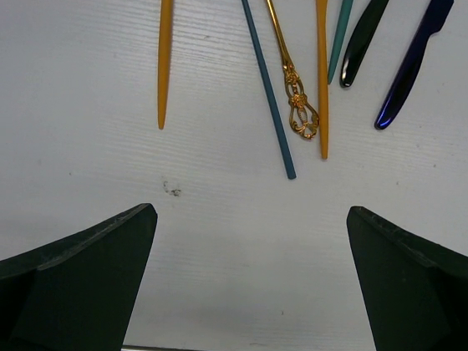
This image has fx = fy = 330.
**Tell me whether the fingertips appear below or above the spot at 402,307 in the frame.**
above

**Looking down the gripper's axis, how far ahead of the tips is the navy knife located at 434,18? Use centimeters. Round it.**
20 cm

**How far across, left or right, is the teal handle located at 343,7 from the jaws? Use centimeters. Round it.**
7 cm right

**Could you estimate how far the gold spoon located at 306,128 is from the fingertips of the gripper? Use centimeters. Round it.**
15 cm

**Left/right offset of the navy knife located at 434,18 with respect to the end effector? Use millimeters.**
155 mm right

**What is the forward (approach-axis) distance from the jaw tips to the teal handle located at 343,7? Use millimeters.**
200 mm

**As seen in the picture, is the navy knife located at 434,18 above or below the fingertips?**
above

